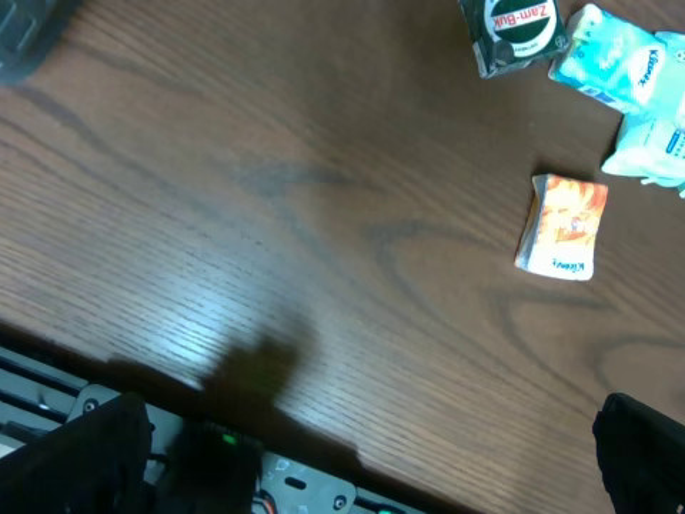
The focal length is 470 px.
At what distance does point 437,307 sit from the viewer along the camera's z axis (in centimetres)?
35.5

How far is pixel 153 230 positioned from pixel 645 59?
0.38 m

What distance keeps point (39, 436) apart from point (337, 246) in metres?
0.24

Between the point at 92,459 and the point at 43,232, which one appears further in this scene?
the point at 43,232

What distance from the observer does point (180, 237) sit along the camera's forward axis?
33.5 centimetres

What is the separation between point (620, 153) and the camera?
0.34 metres

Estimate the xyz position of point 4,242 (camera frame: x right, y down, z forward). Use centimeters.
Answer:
(-22.9, -1.0, 32.5)

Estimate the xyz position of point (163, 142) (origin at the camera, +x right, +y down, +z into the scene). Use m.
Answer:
(-0.124, -0.080, 0.329)

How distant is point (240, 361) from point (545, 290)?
24.4cm

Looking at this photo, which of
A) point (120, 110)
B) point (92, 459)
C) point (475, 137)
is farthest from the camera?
point (475, 137)

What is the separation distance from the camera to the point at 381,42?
0.34 metres

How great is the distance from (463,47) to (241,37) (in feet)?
0.53

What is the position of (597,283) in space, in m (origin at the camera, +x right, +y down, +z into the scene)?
(0.209, 0.022, 0.367)

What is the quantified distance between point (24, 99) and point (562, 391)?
45.2 cm

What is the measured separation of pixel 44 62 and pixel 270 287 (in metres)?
0.21

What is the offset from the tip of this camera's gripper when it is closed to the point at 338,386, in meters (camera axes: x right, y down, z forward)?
(-0.007, 0.064, 0.258)

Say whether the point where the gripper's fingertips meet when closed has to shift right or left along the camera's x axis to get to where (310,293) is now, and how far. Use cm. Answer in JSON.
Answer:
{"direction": "left", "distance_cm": 2.8}

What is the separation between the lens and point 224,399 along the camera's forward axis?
0.35m

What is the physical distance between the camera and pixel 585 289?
0.37m

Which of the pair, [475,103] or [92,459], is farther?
[475,103]

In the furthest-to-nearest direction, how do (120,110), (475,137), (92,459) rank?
(475,137) > (120,110) > (92,459)

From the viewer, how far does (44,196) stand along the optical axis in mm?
325

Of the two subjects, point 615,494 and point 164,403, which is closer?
point 615,494

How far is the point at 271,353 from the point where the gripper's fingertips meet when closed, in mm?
260

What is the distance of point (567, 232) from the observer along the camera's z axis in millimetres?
327

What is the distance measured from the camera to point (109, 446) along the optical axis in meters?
0.08

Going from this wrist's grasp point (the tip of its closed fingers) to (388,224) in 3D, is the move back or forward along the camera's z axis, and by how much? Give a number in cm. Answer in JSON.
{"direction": "forward", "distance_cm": 25.3}
